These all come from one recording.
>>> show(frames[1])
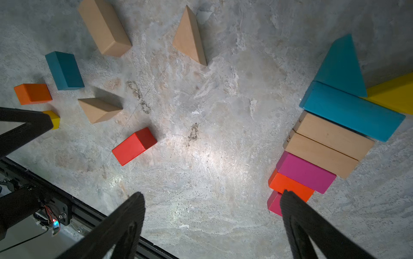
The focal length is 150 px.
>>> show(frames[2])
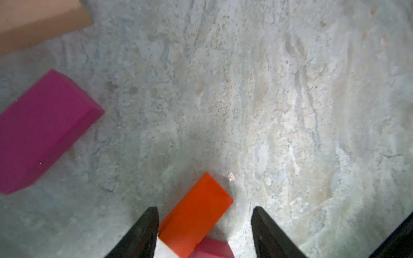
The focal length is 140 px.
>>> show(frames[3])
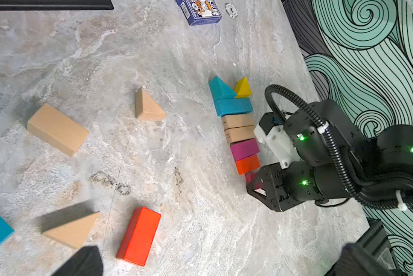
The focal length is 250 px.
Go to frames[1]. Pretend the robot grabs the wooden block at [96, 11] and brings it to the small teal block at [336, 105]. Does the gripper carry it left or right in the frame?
right
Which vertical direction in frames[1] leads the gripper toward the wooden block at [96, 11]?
up
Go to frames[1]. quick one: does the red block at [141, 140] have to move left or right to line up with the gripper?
right
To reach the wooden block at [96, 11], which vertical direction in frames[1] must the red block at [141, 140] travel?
up
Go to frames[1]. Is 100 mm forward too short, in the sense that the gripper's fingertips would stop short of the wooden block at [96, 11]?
yes
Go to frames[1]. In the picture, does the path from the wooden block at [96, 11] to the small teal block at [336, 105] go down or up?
down
